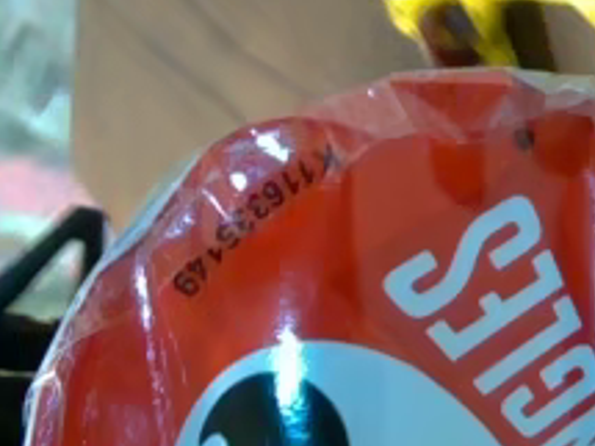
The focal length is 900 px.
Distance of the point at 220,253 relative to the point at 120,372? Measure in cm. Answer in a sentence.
The point at 220,253 lies at a distance from the point at 120,372 of about 1.2 cm.
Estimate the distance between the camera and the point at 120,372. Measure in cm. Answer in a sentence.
Measured from the camera, the point at 120,372 is 7.4 cm away.
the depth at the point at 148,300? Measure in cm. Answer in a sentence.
In this image, the depth of the point at 148,300 is roughly 7.4 cm.
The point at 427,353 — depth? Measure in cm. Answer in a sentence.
The point at 427,353 appears at a camera distance of 6.7 cm.
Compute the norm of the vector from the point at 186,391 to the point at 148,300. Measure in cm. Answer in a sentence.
The segment joining the point at 186,391 and the point at 148,300 has a length of 0.8 cm.
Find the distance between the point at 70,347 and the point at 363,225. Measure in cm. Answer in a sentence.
The point at 70,347 and the point at 363,225 sit about 2.6 cm from each other.
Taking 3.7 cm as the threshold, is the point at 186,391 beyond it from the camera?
yes
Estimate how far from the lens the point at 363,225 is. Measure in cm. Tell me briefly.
The point at 363,225 is at a depth of 7.0 cm.
